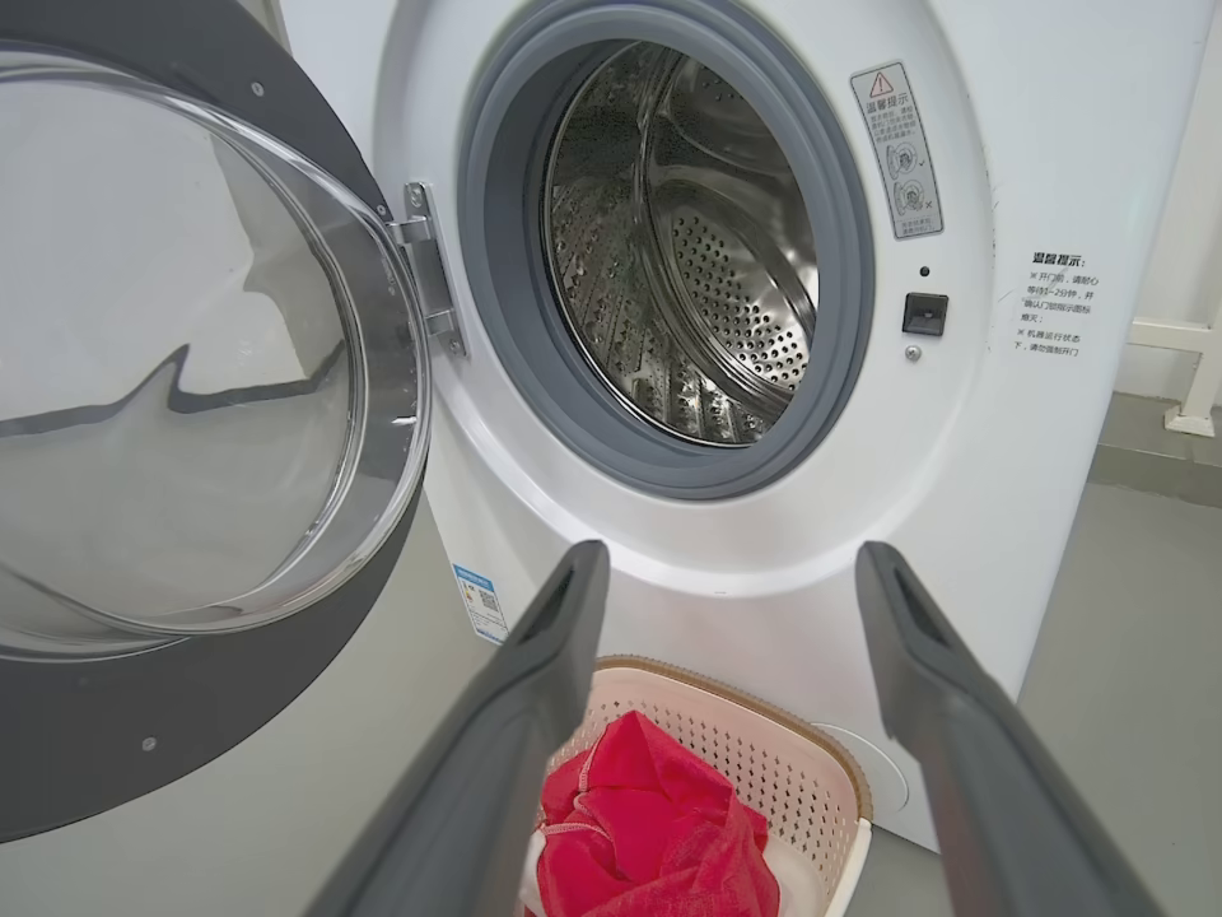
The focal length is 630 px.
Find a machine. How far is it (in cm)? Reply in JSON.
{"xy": [749, 231], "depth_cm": 71.5}
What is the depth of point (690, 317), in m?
0.765
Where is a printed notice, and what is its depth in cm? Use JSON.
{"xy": [885, 97], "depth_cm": 29.3}
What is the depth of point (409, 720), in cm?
67.1
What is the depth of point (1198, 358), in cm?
93.7
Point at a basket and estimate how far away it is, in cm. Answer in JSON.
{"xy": [794, 774], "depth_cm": 48.0}
